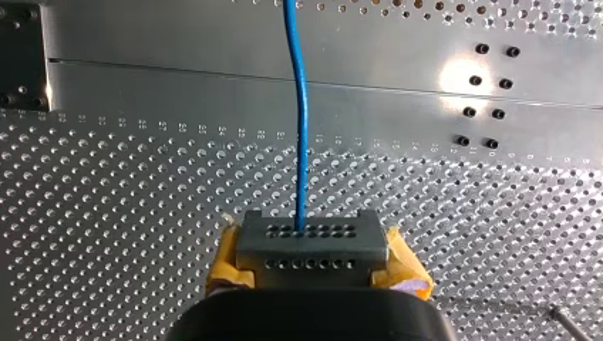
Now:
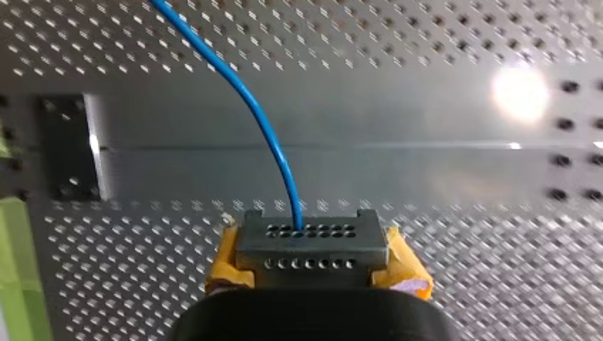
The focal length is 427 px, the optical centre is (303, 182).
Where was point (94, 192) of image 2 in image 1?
[42, 103]
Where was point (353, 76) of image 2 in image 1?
[299, 15]
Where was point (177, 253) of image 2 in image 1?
[119, 168]
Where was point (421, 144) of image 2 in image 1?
[354, 86]
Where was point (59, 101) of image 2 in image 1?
[12, 8]
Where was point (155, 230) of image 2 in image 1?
[99, 145]
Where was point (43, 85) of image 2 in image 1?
out of view
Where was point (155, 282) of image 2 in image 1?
[96, 194]
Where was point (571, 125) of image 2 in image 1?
[480, 82]
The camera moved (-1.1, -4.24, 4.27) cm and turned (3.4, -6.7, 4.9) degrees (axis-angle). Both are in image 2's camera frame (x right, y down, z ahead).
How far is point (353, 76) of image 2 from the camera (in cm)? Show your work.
In image 1: (299, 15)
Lens distortion: small
Without the rotation = (299, 15) rotated by (-3.4, 6.7, -4.9) degrees = (336, 42)
Parallax in y = 42 - 76 = -34 px
Pixels from centre = 42 - 182 = -140 px
Depth = (focal length * move down - pixels from centre * move ahead) / parallax = (427 * (-4.24) - (-140) * 4.27) / (-34) = (-1810.48 - (-597.8)) / (-34) = -1212.68 / (-34) = 35.7 cm
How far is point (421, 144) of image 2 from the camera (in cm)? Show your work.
In image 1: (354, 86)
Lens distortion: small
Without the rotation = (354, 86) rotated by (-3.4, 6.7, -4.9) degrees = (397, 105)
Parallax in y = 105 - 144 = -39 px
Pixels from centre = 105 - 182 = -77 px
Depth = (focal length * move down - pixels from centre * move ahead) / parallax = (427 * (-4.24) - (-77) * 4.27) / (-39) = (-1810.48 - (-328.79)) / (-39) = -1481.69 / (-39) = 38.0 cm
